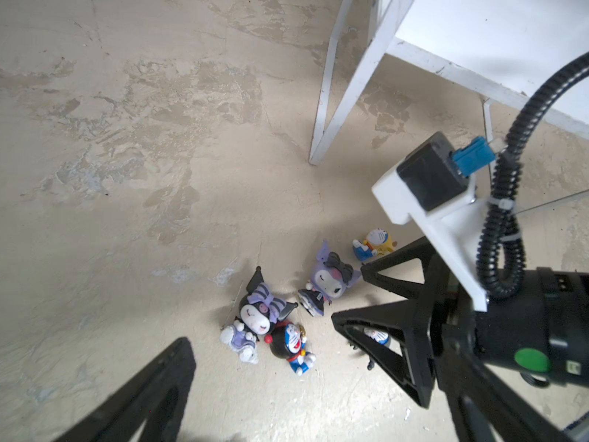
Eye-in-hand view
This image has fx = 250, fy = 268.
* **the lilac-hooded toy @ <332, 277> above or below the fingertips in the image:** above
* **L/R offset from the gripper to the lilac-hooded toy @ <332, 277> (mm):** right: 12
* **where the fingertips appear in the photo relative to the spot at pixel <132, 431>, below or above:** above
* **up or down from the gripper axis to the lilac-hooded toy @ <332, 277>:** down
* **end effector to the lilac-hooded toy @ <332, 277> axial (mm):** 122
